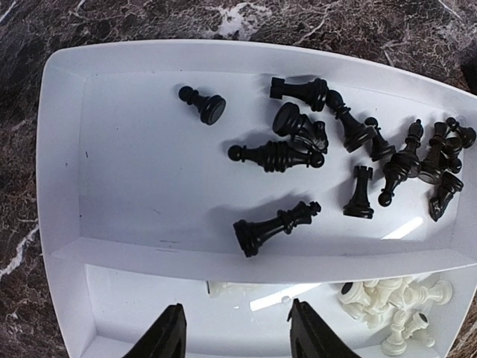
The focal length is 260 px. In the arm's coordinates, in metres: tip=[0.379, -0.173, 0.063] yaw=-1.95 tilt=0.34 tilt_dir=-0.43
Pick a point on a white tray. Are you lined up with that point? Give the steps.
White tray: at (143, 194)
Where the gripper would land: (236, 269)
Error right in the picture ≈ -0.051 m
Error up in the picture ≈ 0.044 m
Picture right, in the arm's axes = (cos(yaw), sin(yaw)) = (cos(-1.95), sin(-1.95)) = (-0.370, -0.929)
Picture up, in the arm's axes = (-sin(yaw), cos(yaw)) = (0.929, -0.370)
Move = error right × picture right + error up × picture up = -0.051 × (-0.370, -0.929) + 0.044 × (0.929, -0.370) = (0.060, 0.031) m
Goal = tip + move = (0.379, -0.173) + (0.060, 0.031) = (0.439, -0.142) m
Distance to move = √(0.060² + 0.031²) = 0.068 m
Lined up (within 0.02 m)? 0.068 ≥ 0.02, so no
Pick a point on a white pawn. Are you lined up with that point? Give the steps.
White pawn: at (393, 346)
Where the gripper would land: (236, 269)
Error right in the picture ≈ 0.112 m
Error up in the picture ≈ -0.072 m
Picture right, in the arm's axes = (cos(yaw), sin(yaw)) = (cos(-1.95), sin(-1.95)) = (-0.370, -0.929)
Picture up, in the arm's axes = (-sin(yaw), cos(yaw)) = (0.929, -0.370)
Move = error right × picture right + error up × picture up = 0.112 × (-0.370, -0.929) + (-0.072) × (0.929, -0.370) = (-0.108, -0.077) m
Goal = tip + move = (0.379, -0.173) + (-0.108, -0.077) = (0.271, -0.250) m
Distance to move = √((-0.108)² + (-0.077)²) = 0.133 m
Lined up (within 0.02 m)? 0.133 ≥ 0.02, so no
